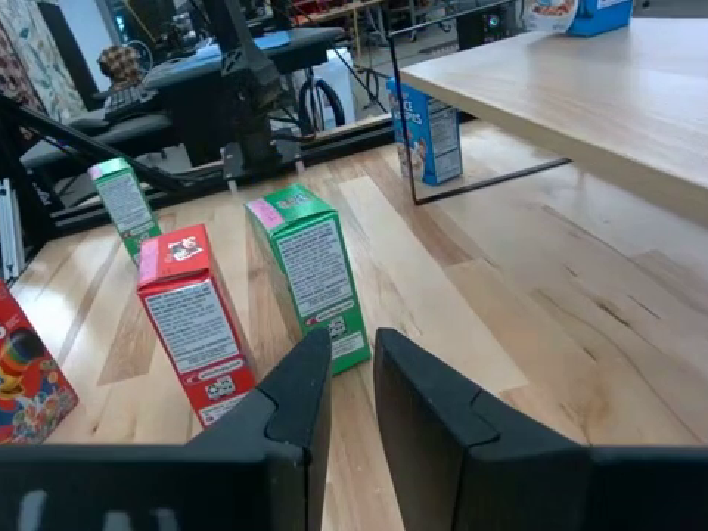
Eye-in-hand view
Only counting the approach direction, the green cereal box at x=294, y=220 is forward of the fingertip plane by seven inches.
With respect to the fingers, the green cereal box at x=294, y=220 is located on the left.
